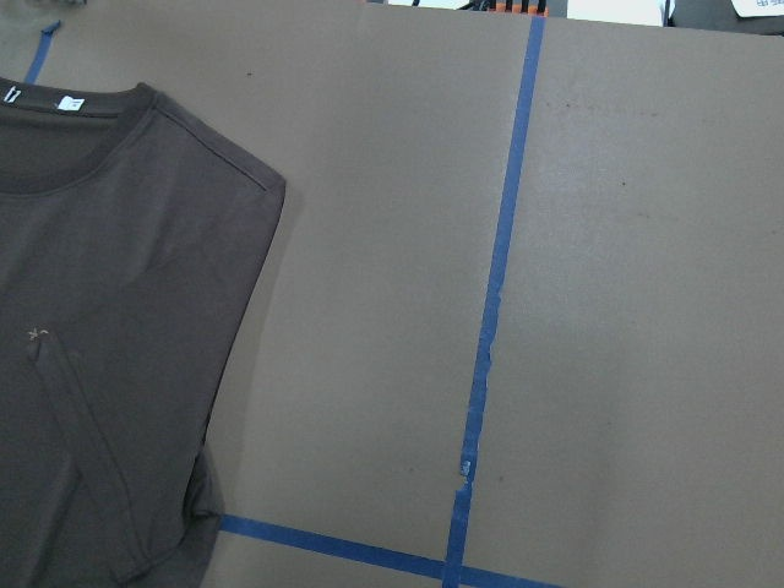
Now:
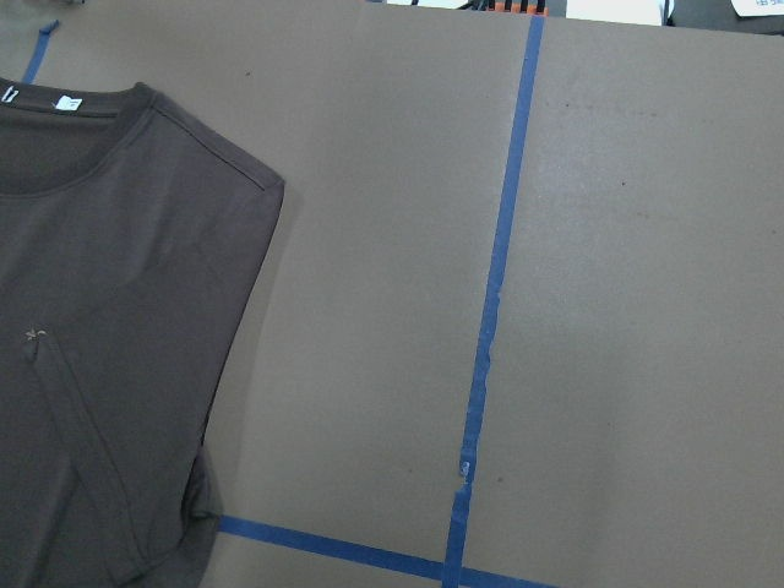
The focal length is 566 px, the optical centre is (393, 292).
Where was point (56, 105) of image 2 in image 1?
[59, 106]
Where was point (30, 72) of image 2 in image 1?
[32, 73]
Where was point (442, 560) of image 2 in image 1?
[443, 559]
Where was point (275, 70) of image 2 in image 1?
[276, 70]
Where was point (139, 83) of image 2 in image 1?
[140, 84]
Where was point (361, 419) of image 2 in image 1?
[363, 418]
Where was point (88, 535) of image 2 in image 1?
[90, 534]
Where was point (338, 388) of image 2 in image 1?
[339, 388]
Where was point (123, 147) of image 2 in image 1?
[124, 147]
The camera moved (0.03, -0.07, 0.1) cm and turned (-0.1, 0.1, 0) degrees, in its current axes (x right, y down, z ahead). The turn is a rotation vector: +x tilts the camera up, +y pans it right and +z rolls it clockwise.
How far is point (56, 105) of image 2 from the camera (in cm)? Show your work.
In image 1: (59, 106)
Lens distortion: small
Corrected for the turn = (59, 106) rotated by (0.1, -0.1, 0) degrees = (57, 105)
Parallax in x = 57 - 56 = 1 px, too small to triangulate
Estimated depth ~ 45.3 cm
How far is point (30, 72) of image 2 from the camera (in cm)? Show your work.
In image 1: (32, 73)
Lens distortion: small
Corrected for the turn = (32, 73) rotated by (0.1, -0.1, 0) degrees = (30, 72)
Parallax in x = 30 - 30 = 0 px, too small to triangulate
Estimated depth ~ 46.8 cm
